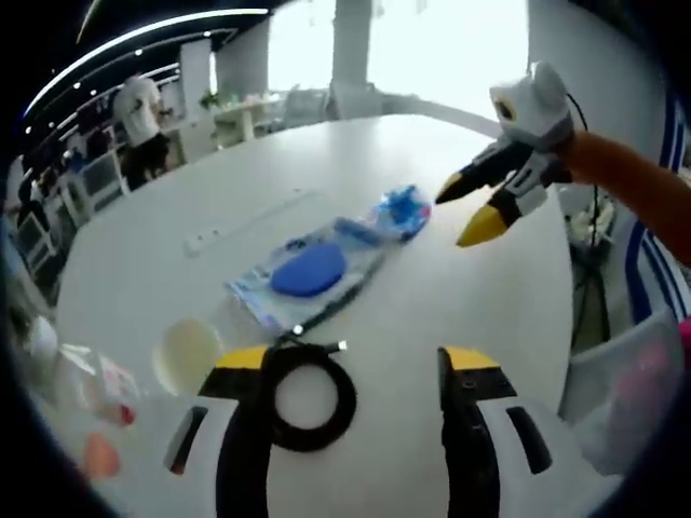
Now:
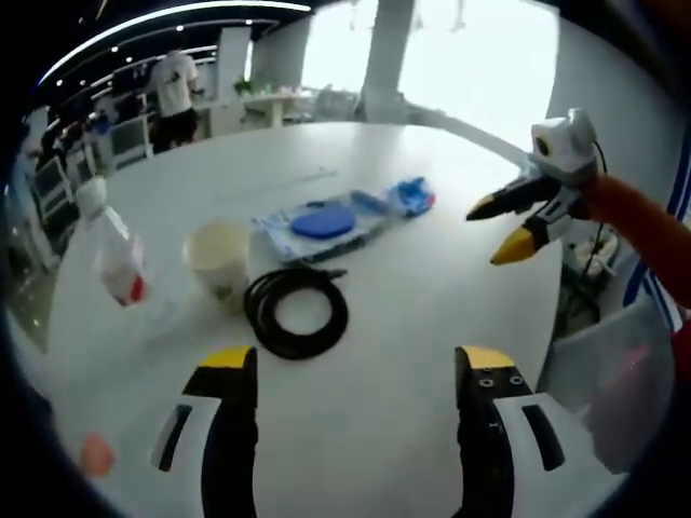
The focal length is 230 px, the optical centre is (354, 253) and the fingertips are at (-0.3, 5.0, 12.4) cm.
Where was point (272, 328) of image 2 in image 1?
[276, 421]
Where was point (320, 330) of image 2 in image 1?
[328, 421]
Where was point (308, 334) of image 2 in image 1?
[316, 427]
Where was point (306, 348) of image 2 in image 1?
[315, 440]
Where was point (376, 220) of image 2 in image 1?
[369, 257]
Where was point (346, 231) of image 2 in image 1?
[336, 281]
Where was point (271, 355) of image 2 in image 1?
[280, 448]
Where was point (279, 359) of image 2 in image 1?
[288, 451]
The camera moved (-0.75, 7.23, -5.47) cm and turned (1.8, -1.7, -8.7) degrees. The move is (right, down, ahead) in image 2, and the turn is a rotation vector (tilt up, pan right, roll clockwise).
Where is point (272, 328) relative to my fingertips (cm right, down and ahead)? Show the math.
Match in image 1: (276, 421)
Lens distortion: too large to triangulate
Depth ≈ 20.9 cm
Right of the camera ≈ -8.2 cm
Down from the camera ≈ 7.3 cm
Offset = (right, down, depth) - fingertips = (-8.2, 7.3, 20.9) - (-0.3, 5.0, 12.4) = (-7.9, 2.3, 8.5) cm
Would the fingertips close on that exact spot? no
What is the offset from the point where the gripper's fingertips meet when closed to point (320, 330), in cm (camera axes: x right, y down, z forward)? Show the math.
Match in image 1: (328, 421)
Lens distortion: too large to triangulate
Depth ≈ 21.5 cm
Right of the camera ≈ -3.4 cm
Down from the camera ≈ 7.5 cm
Offset = (right, down, depth) - fingertips = (-3.4, 7.5, 21.5) - (-0.3, 5.0, 12.4) = (-3.1, 2.5, 9.1) cm
Would the fingertips close on that exact spot? no
